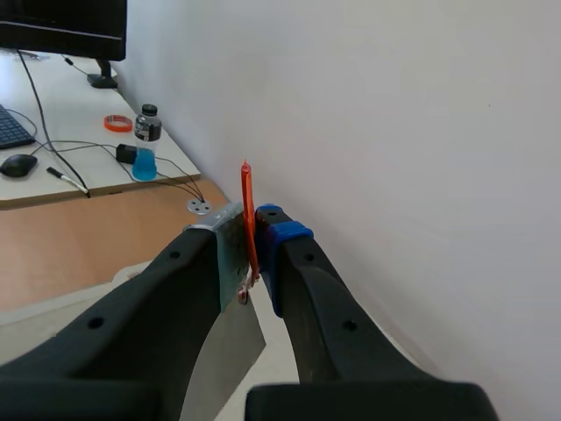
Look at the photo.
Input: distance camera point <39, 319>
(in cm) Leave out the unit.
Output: 41.1
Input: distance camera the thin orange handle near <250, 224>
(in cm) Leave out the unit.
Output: 12.0
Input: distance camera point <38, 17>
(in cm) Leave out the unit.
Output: 103.3
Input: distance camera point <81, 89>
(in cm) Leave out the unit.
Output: 133.0
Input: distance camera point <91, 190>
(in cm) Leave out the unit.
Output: 92.0
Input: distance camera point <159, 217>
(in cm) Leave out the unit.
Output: 92.9
